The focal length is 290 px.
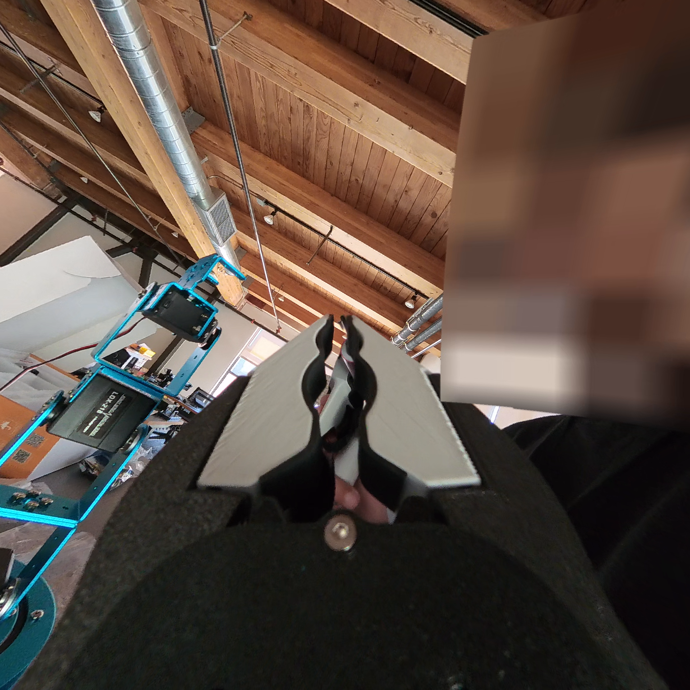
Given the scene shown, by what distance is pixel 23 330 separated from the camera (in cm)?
59.0

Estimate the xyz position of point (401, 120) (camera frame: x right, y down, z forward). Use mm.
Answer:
(343, -1367, 1763)

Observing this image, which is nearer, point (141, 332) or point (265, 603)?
point (265, 603)

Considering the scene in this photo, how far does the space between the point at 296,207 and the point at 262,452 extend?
131.82 inches

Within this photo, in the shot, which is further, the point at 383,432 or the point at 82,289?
the point at 82,289

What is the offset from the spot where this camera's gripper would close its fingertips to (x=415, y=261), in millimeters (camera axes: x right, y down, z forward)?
(720, -841, 2800)

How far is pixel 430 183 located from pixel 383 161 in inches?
16.87

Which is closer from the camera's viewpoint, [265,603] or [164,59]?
[265,603]

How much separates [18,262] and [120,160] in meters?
5.142

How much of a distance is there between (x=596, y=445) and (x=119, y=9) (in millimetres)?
3026

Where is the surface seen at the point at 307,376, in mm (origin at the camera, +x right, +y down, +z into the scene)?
(-12, 10, 94)

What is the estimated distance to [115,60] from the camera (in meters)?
2.213

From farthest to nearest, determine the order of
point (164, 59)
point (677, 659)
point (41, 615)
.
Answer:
point (164, 59), point (41, 615), point (677, 659)

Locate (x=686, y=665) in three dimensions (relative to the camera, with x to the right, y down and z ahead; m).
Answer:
(0.179, 0.169, 0.152)

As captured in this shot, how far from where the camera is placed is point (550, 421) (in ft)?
1.106

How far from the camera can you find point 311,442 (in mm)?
72

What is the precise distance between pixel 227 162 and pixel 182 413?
10.667 feet

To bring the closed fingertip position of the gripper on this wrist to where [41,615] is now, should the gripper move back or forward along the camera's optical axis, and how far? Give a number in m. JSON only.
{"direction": "forward", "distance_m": 0.039}

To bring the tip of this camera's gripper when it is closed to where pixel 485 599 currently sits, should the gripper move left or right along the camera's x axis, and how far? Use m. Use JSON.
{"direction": "right", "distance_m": 0.021}

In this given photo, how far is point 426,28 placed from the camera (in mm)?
1364

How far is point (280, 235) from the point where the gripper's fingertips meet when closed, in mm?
4434

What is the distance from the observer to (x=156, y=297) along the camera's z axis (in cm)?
19.0

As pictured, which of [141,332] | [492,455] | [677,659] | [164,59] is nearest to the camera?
[492,455]

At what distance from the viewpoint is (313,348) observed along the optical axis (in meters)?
0.107

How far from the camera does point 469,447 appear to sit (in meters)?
0.071

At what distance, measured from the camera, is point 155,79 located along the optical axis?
6.936 ft

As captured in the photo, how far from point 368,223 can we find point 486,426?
318.6 cm
